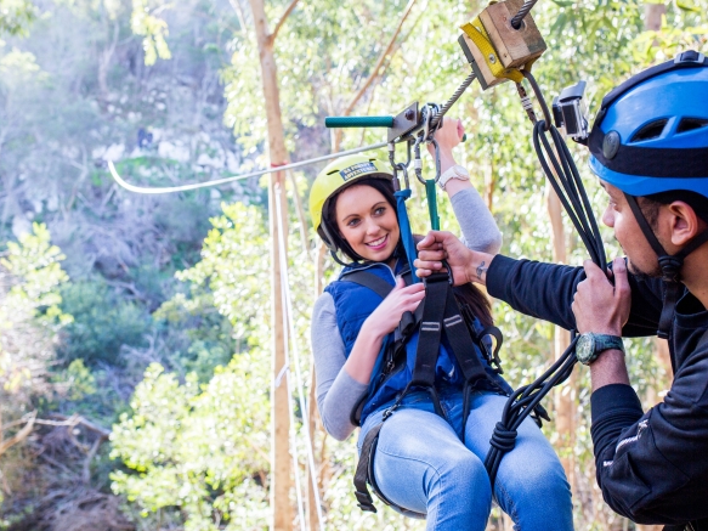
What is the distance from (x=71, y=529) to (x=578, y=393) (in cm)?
830

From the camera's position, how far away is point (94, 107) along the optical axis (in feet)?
67.1

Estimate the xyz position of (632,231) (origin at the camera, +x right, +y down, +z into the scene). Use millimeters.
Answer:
(413, -51, 1324)

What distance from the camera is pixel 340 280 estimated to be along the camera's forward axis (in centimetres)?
216

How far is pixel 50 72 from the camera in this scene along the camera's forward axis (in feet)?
68.3

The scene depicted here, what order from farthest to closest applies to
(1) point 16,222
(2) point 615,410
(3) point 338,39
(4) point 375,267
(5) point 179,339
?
(1) point 16,222 → (5) point 179,339 → (3) point 338,39 → (4) point 375,267 → (2) point 615,410

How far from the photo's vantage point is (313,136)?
60.0 ft

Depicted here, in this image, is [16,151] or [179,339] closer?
[179,339]

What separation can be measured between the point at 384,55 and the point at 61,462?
33.5 ft

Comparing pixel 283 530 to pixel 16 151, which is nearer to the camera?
pixel 283 530

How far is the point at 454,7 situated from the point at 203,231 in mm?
13113

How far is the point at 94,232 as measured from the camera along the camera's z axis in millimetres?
18457

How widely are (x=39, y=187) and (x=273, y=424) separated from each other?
1496cm

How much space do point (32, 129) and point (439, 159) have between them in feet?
63.6

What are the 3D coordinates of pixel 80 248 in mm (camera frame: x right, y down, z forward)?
(-5569, -346, 17924)

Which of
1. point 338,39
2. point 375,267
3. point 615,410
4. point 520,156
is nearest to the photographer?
point 615,410

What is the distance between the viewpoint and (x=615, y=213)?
137 centimetres

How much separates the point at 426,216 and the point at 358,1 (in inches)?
108

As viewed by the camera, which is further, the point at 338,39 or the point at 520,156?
the point at 338,39

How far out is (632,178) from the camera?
4.21 feet

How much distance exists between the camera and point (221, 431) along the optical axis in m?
9.05

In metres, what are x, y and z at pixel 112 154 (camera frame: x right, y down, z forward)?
(-5.63, -2.57, 20.50)

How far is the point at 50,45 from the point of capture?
21140 mm
